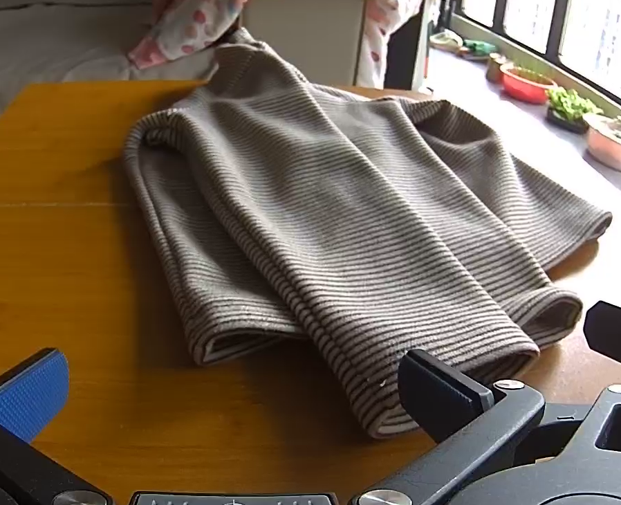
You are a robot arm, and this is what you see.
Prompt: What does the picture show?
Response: A striped garment lying on a wooden table in a sunlit room, seen from a gripper's camera.

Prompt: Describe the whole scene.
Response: A brown and cream striped garment lies partly folded on a wooden table, with gripper parts visible along the bottom edge. Behind it on the left is a pale fabric-covered surface with some pink-and-white patterned cloth. On the right, bright windows light a ledge holding bowls and a green leafy plant.

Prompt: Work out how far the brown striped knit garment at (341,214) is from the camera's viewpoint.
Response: 29.5 centimetres.

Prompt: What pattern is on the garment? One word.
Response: Striped

